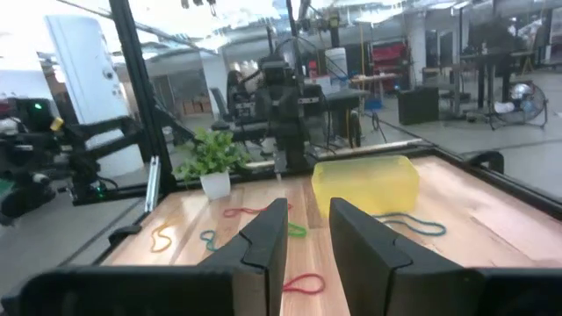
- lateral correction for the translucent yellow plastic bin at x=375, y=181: Right.
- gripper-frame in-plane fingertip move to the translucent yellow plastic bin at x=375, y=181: Right: 15.0 cm, down: 15.1 cm.
